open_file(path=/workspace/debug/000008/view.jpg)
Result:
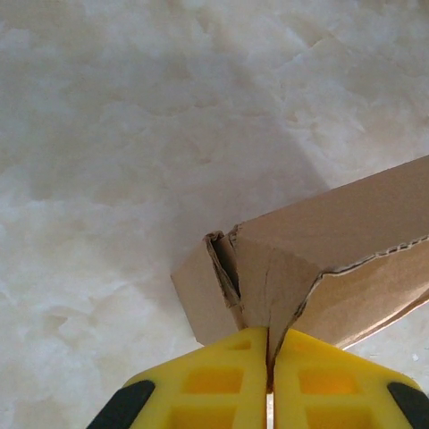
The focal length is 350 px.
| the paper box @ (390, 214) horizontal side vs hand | right |
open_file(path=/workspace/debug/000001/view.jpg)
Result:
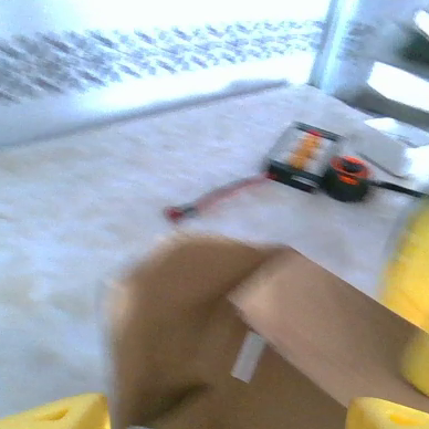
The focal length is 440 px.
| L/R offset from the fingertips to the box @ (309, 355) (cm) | 3 to the right |
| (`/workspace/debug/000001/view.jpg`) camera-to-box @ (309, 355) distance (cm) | 16 |
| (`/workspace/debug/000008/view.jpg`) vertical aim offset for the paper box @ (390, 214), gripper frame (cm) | 3 up |
